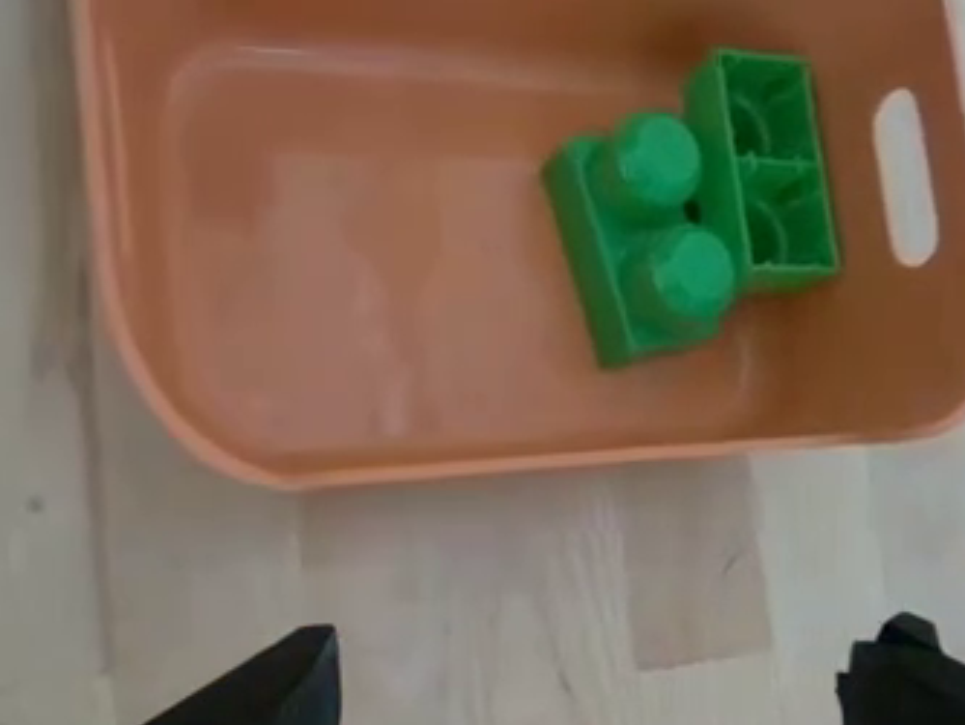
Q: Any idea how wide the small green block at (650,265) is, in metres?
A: 0.036 metres
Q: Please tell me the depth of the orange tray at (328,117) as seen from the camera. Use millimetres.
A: 254 millimetres
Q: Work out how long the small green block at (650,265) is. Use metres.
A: 0.059 metres
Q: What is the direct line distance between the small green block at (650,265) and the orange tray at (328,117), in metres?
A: 0.096 metres
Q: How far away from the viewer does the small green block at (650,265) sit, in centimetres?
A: 24.4 centimetres
